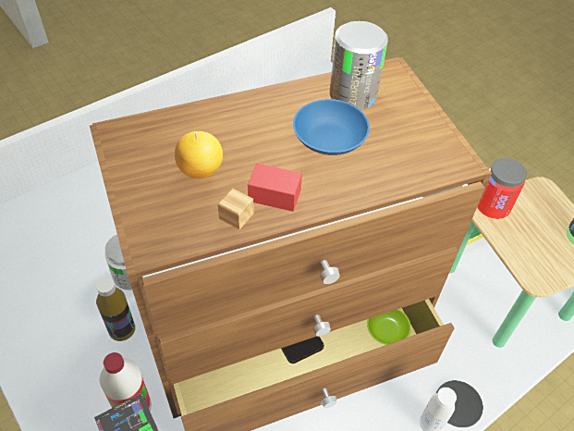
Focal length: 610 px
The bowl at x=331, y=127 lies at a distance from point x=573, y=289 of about 0.721 metres.
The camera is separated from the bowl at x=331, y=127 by 0.891 metres.
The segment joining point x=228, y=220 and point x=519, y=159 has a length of 1.898 metres.
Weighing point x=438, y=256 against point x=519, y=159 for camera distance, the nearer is point x=438, y=256.
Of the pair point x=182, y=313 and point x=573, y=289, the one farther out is point x=573, y=289.
